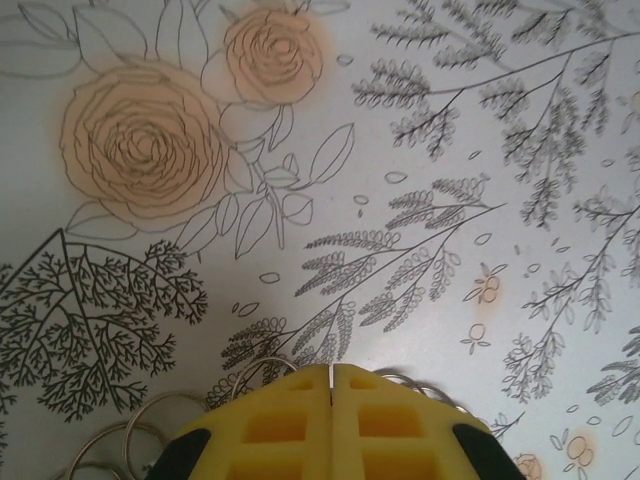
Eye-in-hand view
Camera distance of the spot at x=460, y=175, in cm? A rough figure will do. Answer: 12 cm
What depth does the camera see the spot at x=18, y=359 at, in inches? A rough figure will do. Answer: 4 in
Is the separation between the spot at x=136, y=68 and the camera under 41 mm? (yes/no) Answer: no
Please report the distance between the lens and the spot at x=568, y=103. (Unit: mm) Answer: 136 mm
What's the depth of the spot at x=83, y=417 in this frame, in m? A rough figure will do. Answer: 0.10 m
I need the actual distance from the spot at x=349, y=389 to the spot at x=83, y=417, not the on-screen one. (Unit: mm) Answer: 68 mm
